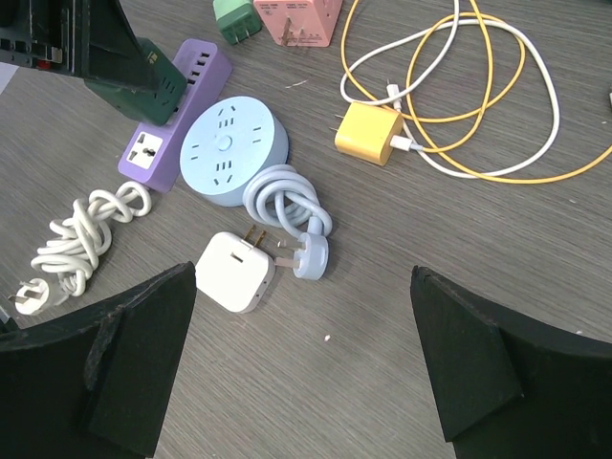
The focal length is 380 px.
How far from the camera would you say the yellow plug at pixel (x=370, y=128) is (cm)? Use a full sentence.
The estimated depth of the yellow plug at pixel (x=370, y=128) from the camera is 29.8 cm.
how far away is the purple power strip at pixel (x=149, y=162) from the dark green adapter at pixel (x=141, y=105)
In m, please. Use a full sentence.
The dark green adapter at pixel (x=141, y=105) and the purple power strip at pixel (x=149, y=162) are 0.056 m apart.
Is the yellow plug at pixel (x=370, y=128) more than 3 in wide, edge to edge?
no
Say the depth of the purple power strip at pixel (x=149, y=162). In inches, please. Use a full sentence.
From the viewpoint of this photo, the purple power strip at pixel (x=149, y=162) is 14.2 in away.
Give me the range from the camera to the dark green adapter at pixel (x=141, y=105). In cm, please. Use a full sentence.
The depth of the dark green adapter at pixel (x=141, y=105) is 32.7 cm.
